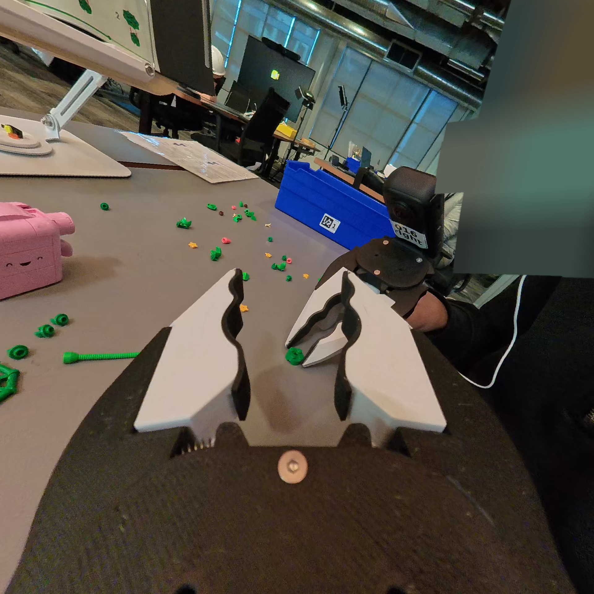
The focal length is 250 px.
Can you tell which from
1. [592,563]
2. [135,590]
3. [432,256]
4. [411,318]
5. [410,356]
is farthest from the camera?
[411,318]

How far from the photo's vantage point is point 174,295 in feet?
0.756

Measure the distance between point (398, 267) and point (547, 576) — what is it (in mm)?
225

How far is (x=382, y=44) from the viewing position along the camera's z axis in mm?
4694

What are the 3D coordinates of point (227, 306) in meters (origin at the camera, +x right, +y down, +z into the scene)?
(-0.028, 0.004, 0.102)

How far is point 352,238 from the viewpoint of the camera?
569 mm

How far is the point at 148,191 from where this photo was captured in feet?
1.207

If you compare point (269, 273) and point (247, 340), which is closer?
point (247, 340)

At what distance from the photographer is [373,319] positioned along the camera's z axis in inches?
3.78

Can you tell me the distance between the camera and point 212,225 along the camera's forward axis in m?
0.375

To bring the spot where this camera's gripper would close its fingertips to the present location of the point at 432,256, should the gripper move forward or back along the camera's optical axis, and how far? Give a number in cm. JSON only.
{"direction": "forward", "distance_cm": 9.9}

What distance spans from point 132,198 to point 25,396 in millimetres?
287

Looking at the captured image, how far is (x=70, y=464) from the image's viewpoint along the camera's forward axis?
0.054 metres

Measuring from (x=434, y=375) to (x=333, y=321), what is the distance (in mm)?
208

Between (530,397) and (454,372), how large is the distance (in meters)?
0.225

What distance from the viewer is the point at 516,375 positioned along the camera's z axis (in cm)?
24.2

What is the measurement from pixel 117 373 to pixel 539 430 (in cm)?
31.3

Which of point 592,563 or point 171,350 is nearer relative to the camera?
point 171,350

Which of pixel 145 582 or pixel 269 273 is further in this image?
pixel 269 273

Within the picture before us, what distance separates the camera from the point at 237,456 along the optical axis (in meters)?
0.052

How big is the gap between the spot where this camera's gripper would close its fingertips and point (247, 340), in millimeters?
102

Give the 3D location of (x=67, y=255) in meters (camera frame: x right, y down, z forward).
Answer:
(-0.182, -0.033, 0.198)

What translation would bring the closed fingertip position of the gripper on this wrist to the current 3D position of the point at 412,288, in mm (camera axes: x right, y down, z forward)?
(108, 6, 81)

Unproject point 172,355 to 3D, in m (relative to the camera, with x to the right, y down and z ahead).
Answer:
(-0.040, 0.019, 0.080)

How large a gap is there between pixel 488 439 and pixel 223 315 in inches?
3.44

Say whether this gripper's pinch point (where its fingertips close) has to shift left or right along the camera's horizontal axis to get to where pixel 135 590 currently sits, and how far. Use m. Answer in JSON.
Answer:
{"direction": "left", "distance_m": 0.024}

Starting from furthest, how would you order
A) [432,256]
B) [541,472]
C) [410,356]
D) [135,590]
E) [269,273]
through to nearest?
[269,273], [432,256], [541,472], [410,356], [135,590]
